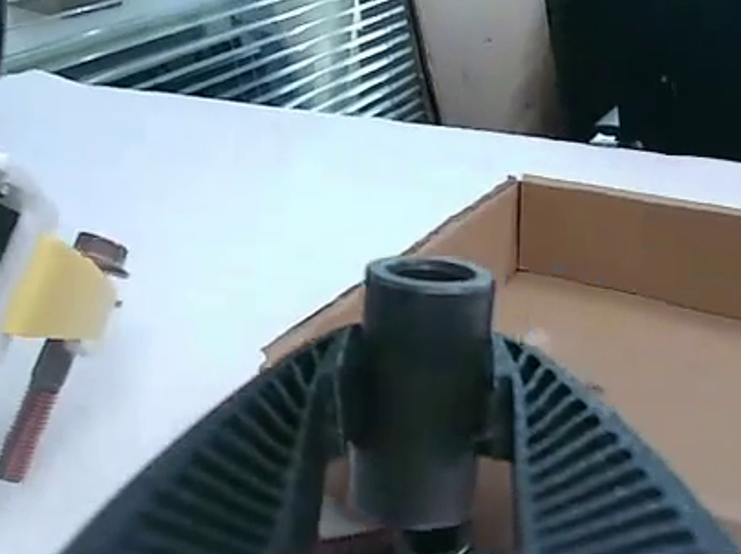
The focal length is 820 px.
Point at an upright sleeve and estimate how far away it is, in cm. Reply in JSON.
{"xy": [423, 404], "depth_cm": 12.0}
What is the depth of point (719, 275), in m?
0.296
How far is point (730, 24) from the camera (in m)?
0.628
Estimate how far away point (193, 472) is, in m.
0.094
